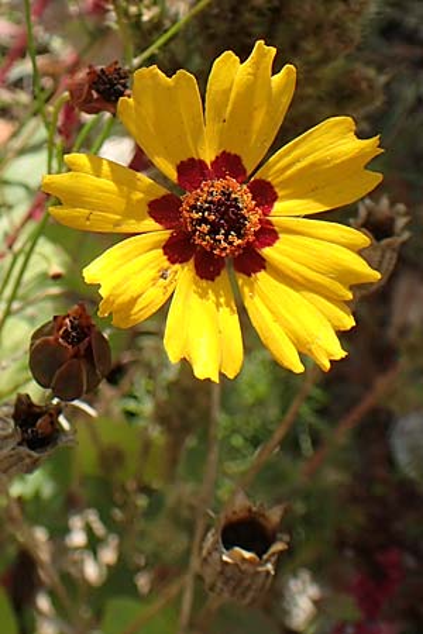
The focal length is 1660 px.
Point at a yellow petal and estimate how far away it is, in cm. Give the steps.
Pixel: (246, 104)
Edges: (234, 152), (262, 42)
Span in pixels = sqrt((262 - 234)^2 + (152 - 42)^2) = 114 px
Real span ≈ 1.2 cm
Depth = focal length * real span / span in pixels = 1660 * 1.2 / 114 = 17.5 cm
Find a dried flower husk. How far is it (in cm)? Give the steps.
Pixel: (243, 551)
Edges: (227, 599), (257, 506)
Span in pixels = sqrt((257 - 227)^2 + (599 - 506)^2) = 98 px
Real span ≈ 1.0 cm
Depth = focal length * real span / span in pixels = 1660 * 1.0 / 98 = 16.9 cm
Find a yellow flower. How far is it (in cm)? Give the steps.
Pixel: (226, 216)
Edges: (136, 72), (325, 368)
Span in pixels = sqrt((325 - 136)^2 + (368 - 72)^2) = 351 px
Real span ≈ 3.7 cm
Depth = focal length * real span / span in pixels = 1660 * 3.7 / 351 = 17.5 cm
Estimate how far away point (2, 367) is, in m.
0.205
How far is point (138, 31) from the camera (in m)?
0.200
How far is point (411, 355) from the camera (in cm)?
24.4
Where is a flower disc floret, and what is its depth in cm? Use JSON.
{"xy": [220, 216], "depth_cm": 17.8}
